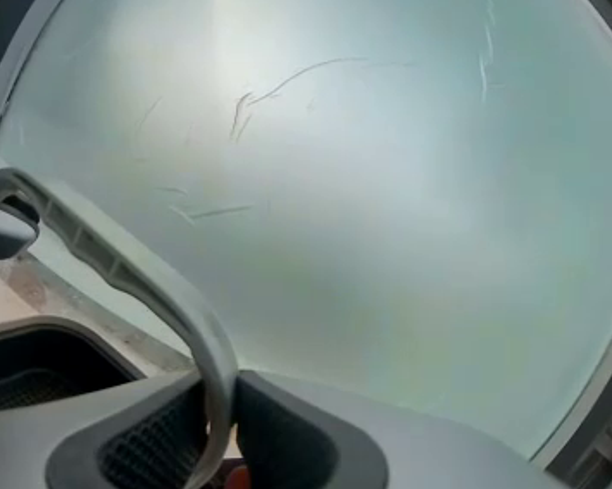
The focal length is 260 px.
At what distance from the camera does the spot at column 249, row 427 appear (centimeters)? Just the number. 9
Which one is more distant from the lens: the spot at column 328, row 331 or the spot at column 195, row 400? spot at column 328, row 331
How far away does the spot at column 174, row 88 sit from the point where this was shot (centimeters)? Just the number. 32
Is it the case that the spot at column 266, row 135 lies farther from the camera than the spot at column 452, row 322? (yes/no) no
